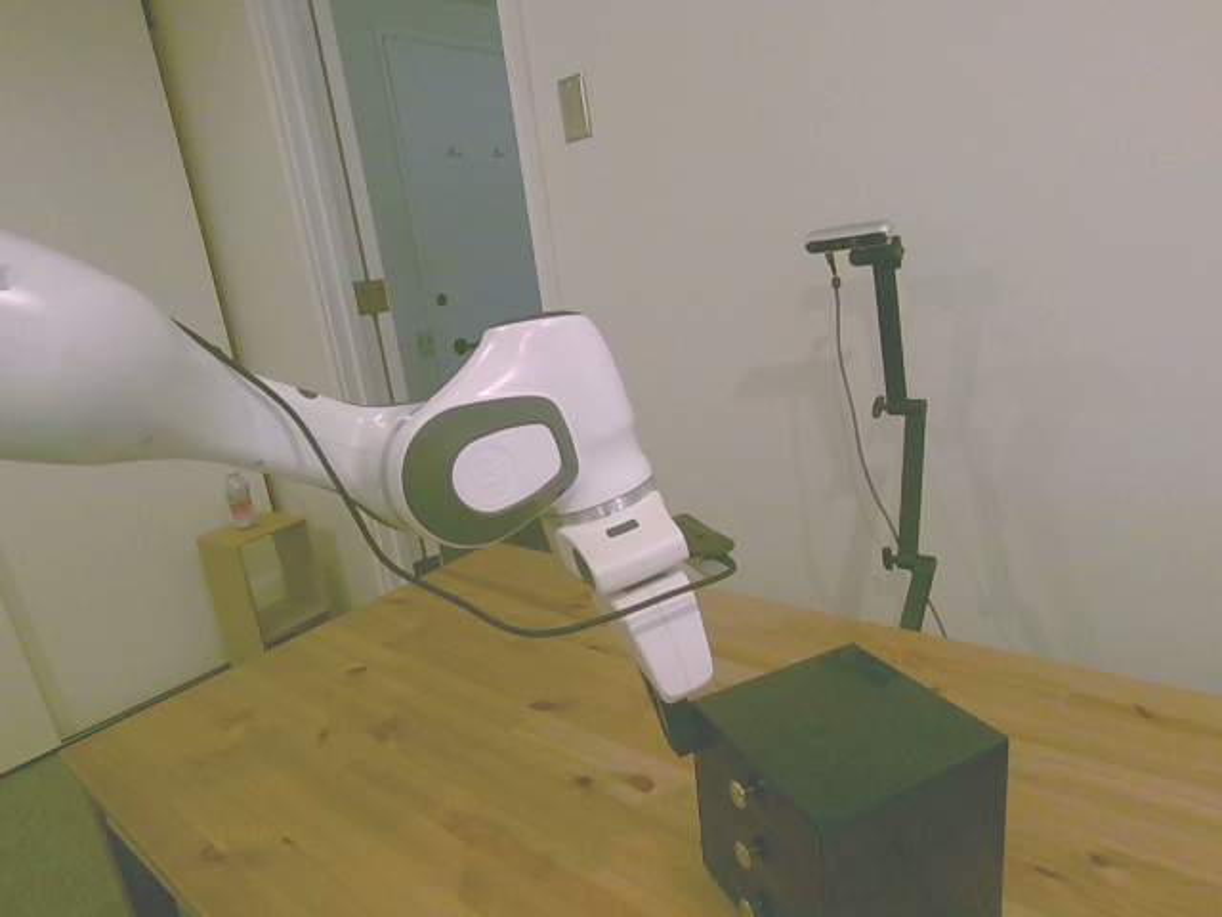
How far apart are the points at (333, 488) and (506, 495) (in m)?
0.15
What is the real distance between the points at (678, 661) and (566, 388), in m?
0.18
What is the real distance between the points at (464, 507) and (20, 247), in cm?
24.1
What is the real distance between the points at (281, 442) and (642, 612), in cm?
26.0
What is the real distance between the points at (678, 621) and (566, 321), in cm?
20.3
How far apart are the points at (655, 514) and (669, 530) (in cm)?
2.0
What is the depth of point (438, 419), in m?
0.44
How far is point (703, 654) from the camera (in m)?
0.46
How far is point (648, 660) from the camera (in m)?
0.46
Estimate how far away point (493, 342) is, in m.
0.48
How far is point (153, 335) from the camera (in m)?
0.38
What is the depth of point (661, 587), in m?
0.47
